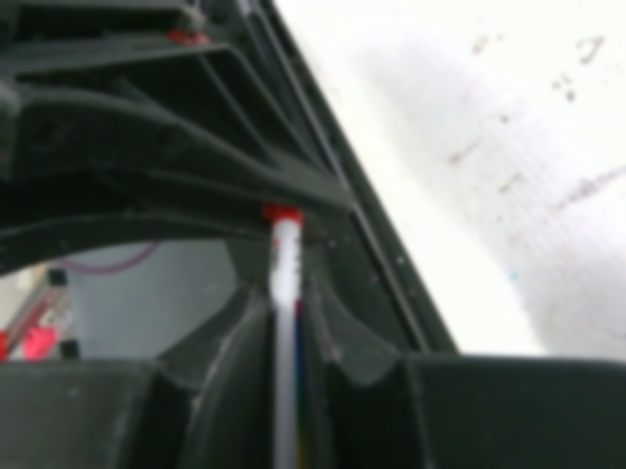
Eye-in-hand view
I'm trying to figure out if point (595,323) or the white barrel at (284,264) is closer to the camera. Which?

white barrel at (284,264)

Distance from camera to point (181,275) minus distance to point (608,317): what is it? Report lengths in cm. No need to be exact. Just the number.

24

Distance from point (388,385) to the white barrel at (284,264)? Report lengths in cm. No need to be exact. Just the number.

10

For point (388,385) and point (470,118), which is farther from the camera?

point (470,118)

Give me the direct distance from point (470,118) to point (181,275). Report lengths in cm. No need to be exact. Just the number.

33

